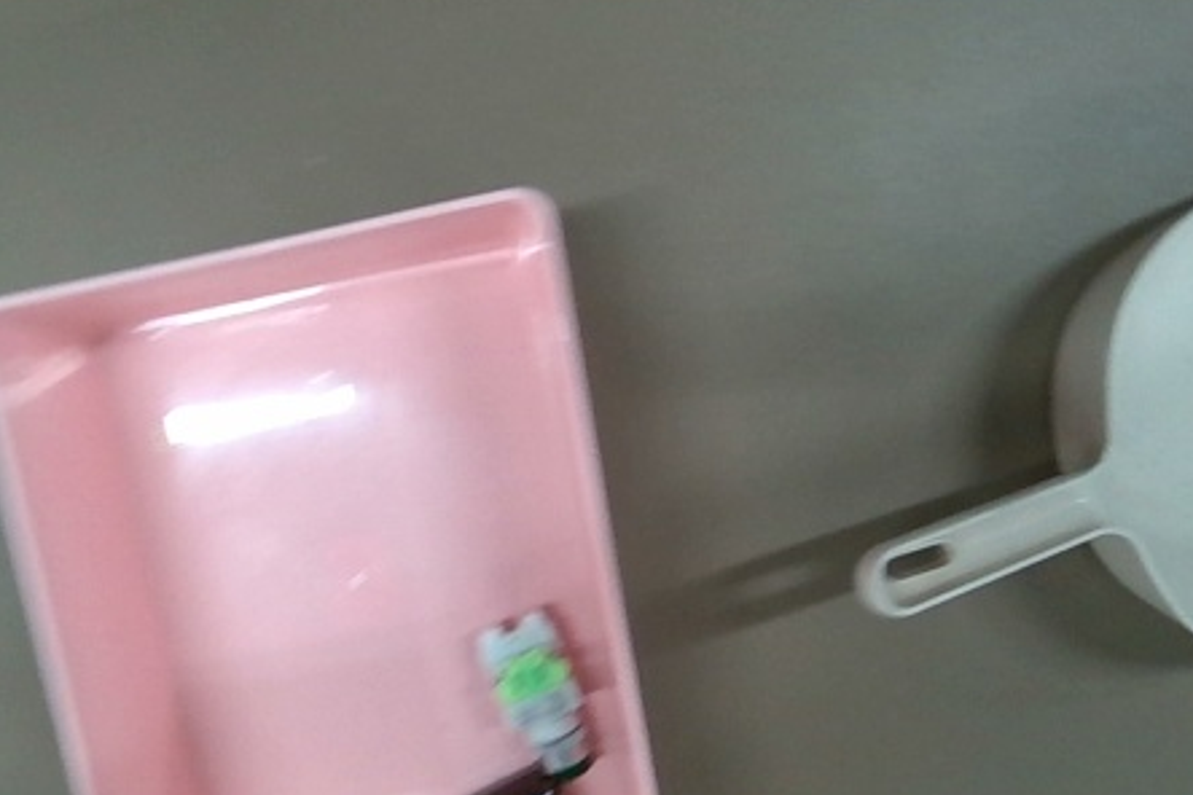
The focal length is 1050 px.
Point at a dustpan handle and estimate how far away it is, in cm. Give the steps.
Position in the image: (995, 541)
Edges: (861, 593), (1097, 501)
Size in the image = √((1097 − 861)² + (593 − 501)²) = 253 px
Real size ≈ 11.4 cm
Depth = focal length × real size ÷ size in the image = 1050 × 11.4 ÷ 253 = 47.3 cm
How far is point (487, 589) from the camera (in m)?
0.526
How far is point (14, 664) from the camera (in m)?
0.538
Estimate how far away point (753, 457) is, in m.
0.517
